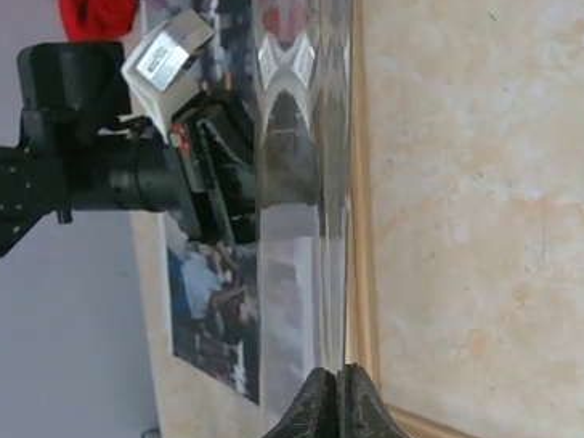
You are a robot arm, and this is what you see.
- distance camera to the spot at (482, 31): 382mm
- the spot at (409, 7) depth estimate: 427mm
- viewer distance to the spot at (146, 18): 746mm
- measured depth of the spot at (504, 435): 390mm
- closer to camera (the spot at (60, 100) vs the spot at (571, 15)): the spot at (571, 15)
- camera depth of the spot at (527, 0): 356mm
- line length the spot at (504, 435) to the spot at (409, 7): 263mm
